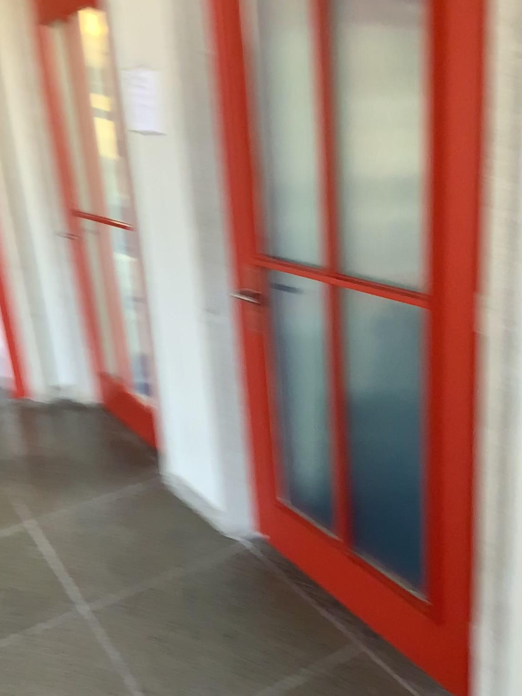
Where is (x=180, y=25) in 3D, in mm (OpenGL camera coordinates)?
(-242, 977, -2292)

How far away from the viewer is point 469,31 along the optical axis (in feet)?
4.38

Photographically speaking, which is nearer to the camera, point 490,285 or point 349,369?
point 490,285

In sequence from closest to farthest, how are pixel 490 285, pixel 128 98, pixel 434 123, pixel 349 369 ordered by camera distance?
pixel 490 285 → pixel 434 123 → pixel 349 369 → pixel 128 98

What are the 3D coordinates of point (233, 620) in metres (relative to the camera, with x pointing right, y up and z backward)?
(-0.09, -0.87, -2.38)

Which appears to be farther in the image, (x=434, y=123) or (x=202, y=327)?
(x=202, y=327)

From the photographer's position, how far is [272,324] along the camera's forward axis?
2.63 meters

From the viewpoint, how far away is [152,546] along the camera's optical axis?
280 centimetres

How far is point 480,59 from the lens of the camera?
1.33 metres

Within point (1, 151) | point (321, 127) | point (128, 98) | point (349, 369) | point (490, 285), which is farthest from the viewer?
point (1, 151)

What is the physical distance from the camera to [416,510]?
191 centimetres

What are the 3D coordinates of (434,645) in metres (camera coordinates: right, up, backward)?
(0.46, -0.78, -1.96)

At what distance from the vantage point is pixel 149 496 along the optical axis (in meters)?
3.13

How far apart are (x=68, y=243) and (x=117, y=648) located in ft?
6.98

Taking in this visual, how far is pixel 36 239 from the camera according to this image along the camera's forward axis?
13.3 feet

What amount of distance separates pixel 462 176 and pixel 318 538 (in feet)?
4.45

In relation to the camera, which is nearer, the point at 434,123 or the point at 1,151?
the point at 434,123

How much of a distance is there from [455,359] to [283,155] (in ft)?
2.78

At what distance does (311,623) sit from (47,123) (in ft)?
8.76

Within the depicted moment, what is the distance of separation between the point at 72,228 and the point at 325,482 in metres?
2.00

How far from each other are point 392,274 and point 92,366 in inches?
89.5

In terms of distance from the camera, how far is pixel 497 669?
1.70m

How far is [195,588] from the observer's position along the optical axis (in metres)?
2.55
